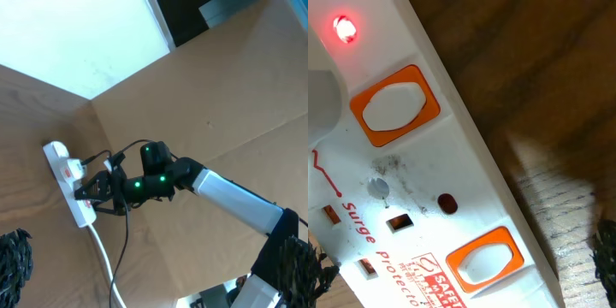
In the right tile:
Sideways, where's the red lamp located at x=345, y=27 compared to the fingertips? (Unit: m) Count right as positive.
-0.025
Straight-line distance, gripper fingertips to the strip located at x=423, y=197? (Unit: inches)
1.1
